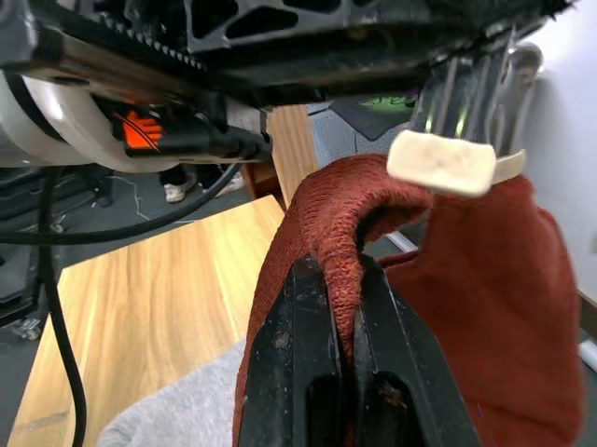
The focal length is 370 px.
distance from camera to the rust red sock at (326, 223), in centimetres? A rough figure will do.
Approx. 8 cm
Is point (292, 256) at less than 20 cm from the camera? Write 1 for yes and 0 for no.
1
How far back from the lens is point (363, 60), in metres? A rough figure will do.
Approx. 0.08 m
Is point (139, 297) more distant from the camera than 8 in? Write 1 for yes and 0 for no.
1
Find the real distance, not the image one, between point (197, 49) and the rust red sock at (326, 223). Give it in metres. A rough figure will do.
Approx. 0.05 m
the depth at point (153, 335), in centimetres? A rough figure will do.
Approx. 34 cm
